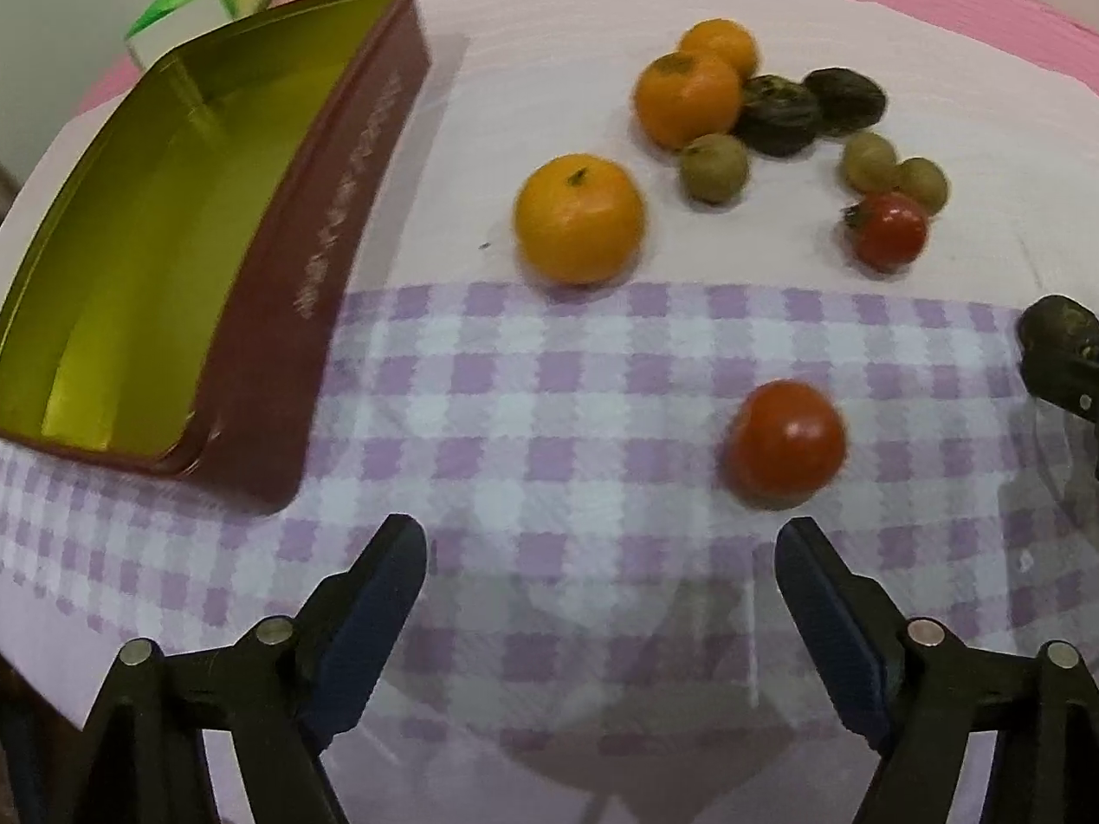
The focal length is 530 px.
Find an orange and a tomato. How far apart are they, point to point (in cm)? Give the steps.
Orange: at (579, 210), depth: about 14.7 cm
Tomato: at (786, 441), depth: about 12.3 cm
Gap in the image plane: about 8.1 cm
Depth gap = 14.7 - 12.3 = 2.4 cm
Total distance = sqrt(gap in the image plane^2 + depth gap^2) = sqrt(8.1^2 + 2.4^2) = 8.4 cm
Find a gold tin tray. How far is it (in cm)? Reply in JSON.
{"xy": [165, 320], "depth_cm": 16.8}
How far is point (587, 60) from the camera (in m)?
0.227
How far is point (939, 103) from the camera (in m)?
0.221
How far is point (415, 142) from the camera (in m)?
0.203
